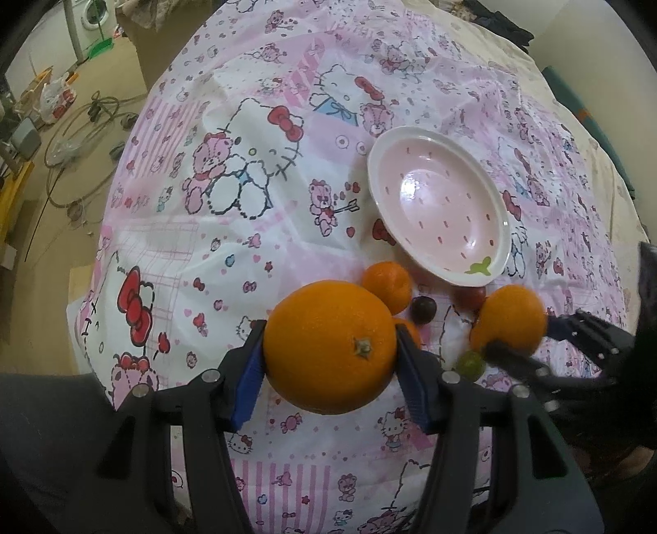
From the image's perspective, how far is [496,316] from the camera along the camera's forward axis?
0.152m

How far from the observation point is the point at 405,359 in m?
0.086

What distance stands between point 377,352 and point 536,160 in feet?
1.845

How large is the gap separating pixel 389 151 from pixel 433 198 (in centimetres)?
7.4

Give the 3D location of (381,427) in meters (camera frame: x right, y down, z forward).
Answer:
(0.039, 0.126, 0.162)

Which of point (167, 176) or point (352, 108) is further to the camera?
point (352, 108)

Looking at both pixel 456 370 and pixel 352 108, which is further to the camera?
pixel 352 108

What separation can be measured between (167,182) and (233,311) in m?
0.134

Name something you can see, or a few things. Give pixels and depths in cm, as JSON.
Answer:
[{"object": "green fruit", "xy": [470, 364], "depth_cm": 19.2}, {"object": "pink Hello Kitty cloth", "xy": [246, 172], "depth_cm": 19.1}]

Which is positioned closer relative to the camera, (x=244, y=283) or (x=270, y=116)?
(x=244, y=283)

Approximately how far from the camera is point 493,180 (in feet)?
0.998

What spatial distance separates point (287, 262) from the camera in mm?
183

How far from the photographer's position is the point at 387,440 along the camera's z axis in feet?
0.520

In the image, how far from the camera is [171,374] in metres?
0.132

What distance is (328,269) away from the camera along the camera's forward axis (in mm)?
199

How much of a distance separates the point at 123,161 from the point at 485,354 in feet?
1.232

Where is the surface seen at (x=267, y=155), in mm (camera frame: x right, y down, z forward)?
(-55, -94, 202)

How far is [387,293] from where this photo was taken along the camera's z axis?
18.3 centimetres
